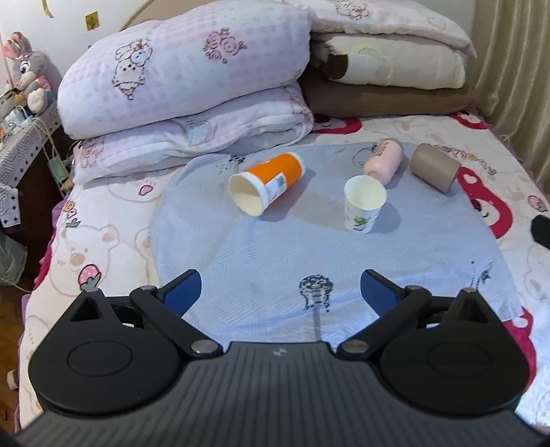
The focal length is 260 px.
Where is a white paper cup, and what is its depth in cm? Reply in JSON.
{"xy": [365, 194], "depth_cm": 38.1}
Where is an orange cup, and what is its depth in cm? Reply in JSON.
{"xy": [253, 188], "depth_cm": 43.1}
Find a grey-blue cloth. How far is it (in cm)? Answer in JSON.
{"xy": [266, 269], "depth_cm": 39.5}
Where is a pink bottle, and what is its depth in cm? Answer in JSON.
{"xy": [382, 165], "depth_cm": 45.9}
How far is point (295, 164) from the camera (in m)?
0.477
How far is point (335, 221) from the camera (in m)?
0.446
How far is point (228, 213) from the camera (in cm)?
47.9
